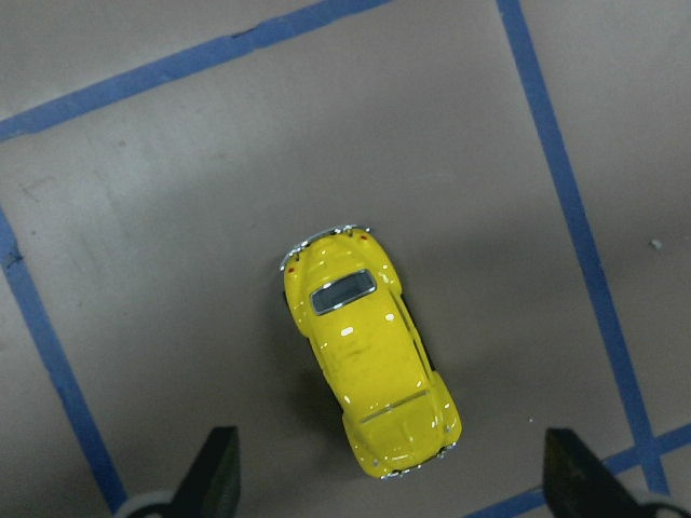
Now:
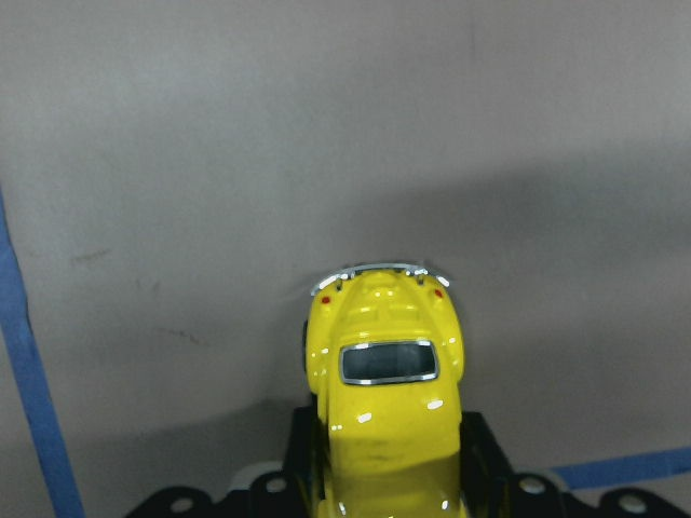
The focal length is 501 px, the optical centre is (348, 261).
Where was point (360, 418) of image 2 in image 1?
moved
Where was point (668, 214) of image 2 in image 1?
out of view
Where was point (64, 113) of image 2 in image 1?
out of view
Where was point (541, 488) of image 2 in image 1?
on the gripper
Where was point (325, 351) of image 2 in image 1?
moved
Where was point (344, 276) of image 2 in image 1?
moved
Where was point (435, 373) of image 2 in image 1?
moved
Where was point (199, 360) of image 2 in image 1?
out of view
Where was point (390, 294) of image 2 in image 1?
moved
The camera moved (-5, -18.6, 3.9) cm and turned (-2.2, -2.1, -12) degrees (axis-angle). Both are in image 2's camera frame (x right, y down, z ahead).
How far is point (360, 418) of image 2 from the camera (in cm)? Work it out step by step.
In image 1: it moved, so can't triangulate
Estimated depth ≈ 12.4 cm
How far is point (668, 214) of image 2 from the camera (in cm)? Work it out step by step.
In image 1: out of view, so can't triangulate
Estimated depth ≈ 15.8 cm
